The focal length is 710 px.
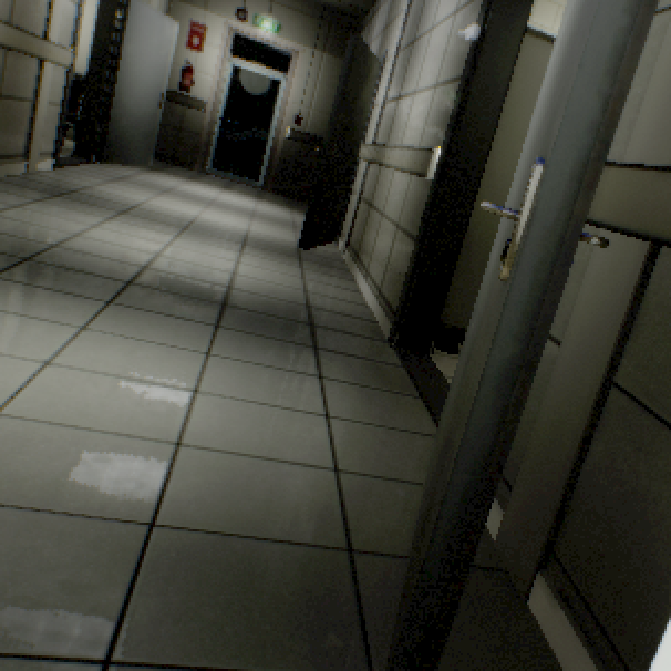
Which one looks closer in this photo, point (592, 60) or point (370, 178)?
point (592, 60)

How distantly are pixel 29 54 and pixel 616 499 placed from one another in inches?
254

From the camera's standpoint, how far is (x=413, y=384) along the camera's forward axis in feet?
11.9

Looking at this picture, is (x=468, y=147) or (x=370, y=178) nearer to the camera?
(x=468, y=147)

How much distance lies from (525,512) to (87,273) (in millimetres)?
3003

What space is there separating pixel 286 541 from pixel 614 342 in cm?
100

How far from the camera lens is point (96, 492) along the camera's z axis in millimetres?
1961

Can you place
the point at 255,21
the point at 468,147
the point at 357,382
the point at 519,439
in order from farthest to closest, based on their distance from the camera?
the point at 255,21, the point at 468,147, the point at 357,382, the point at 519,439

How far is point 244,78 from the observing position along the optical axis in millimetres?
13098

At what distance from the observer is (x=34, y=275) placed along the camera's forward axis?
386 cm

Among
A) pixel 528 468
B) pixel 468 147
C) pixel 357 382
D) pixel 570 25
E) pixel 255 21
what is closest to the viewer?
pixel 570 25

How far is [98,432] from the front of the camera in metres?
2.30

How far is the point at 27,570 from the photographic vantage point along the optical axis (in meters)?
1.60

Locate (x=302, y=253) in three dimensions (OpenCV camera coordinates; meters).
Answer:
(-0.26, -0.78, 7.08)

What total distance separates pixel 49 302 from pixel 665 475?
114 inches

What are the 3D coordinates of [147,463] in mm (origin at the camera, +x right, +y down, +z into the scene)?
(-516, 374, 2171)

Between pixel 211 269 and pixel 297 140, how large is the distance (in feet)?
28.1

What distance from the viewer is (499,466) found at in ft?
3.87

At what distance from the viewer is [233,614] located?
158cm

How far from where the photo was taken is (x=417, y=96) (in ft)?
18.0

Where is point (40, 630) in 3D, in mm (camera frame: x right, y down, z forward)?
(-531, 553, 1437)

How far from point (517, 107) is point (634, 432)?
2.97 m

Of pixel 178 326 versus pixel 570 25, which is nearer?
pixel 570 25
